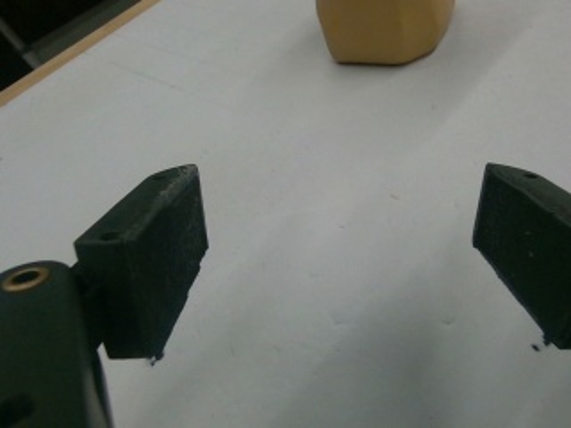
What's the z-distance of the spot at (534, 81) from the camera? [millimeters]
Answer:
171
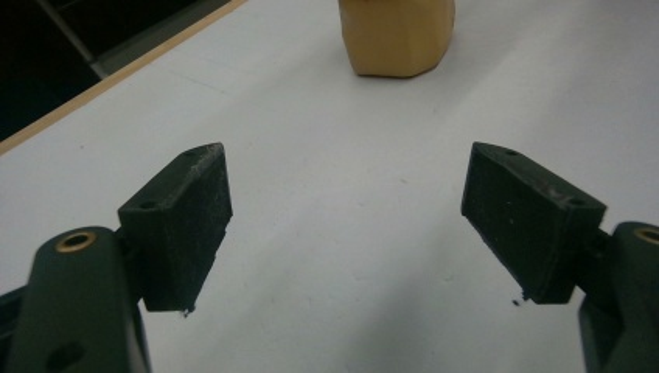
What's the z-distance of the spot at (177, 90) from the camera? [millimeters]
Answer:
310
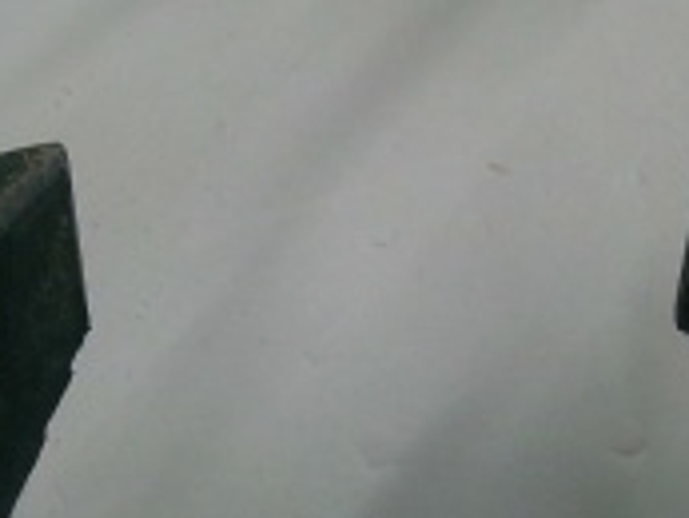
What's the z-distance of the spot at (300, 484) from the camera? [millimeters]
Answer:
132
